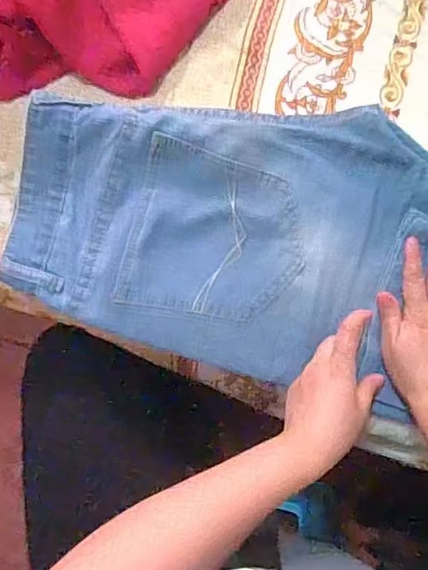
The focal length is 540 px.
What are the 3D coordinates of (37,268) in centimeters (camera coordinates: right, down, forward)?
(-16.2, -1.4, 51.9)

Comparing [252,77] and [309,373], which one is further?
[252,77]

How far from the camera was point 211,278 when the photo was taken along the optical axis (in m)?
0.509

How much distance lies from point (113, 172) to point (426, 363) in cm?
33.6

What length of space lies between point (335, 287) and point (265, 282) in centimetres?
6.8

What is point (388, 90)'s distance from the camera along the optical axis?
0.529 meters

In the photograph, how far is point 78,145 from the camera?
0.516 meters

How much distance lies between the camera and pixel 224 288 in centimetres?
50.7

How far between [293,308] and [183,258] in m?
0.114

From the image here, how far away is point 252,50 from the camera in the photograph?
1.787ft

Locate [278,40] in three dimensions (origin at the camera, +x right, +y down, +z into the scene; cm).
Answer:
(6.7, -24.1, 54.1)

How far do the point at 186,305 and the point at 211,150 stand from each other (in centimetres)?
14.6

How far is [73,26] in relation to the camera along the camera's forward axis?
21.14 inches

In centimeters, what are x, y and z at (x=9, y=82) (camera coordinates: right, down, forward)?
(-19.3, -19.3, 54.8)

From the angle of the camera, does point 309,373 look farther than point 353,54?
No

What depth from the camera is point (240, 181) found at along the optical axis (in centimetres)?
50.9

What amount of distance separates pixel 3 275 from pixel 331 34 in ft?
1.296

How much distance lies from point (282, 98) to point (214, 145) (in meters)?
0.089

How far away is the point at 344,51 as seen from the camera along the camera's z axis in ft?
1.757

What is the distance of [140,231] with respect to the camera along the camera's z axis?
0.514 metres
